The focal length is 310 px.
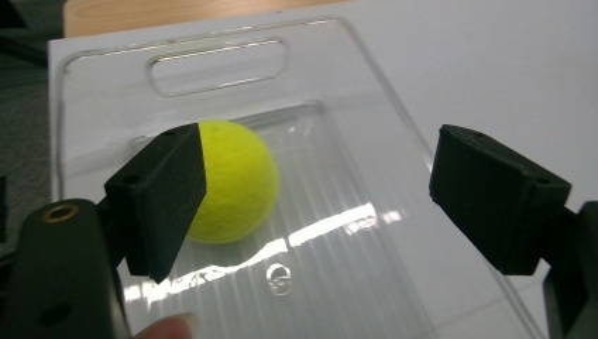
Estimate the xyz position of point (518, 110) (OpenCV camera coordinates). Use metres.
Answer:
(0.196, -0.052, 0.271)

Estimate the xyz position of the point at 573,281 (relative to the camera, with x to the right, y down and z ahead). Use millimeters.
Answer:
(56, 23, 62)

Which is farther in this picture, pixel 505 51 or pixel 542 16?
pixel 542 16

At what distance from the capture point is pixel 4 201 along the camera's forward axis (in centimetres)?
82.0

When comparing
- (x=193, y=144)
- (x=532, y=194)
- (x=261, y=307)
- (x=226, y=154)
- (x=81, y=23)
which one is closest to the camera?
(x=532, y=194)

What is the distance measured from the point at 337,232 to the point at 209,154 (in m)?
0.100

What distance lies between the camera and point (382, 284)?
0.609ft

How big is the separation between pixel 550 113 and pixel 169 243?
331 millimetres

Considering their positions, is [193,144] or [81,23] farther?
[81,23]

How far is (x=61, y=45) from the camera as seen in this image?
0.833ft

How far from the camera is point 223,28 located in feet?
0.934

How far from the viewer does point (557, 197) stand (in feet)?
0.228

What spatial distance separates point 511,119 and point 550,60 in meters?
0.109

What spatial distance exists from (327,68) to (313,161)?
0.098m

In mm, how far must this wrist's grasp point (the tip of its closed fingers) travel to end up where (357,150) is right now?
131

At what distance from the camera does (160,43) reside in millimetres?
161

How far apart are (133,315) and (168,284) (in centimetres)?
2.2

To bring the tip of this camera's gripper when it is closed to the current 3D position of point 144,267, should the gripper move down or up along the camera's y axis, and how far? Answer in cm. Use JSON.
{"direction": "down", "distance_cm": 2.9}

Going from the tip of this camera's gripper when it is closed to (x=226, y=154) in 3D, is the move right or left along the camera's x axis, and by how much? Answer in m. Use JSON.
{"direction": "left", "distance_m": 0.038}

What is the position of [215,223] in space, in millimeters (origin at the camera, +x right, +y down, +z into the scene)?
(-39, 25, 143)

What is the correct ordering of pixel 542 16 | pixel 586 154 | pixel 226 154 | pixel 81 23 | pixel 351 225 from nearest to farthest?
pixel 226 154 → pixel 351 225 → pixel 586 154 → pixel 81 23 → pixel 542 16

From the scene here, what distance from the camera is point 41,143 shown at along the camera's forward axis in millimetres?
913

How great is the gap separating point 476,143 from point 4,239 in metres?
1.071

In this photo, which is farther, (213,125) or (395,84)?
(395,84)

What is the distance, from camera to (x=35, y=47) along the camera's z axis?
43.33 inches

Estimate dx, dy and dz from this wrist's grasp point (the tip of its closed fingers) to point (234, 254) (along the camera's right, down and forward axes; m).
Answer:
(-0.044, 0.056, 0.077)

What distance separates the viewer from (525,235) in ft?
0.242
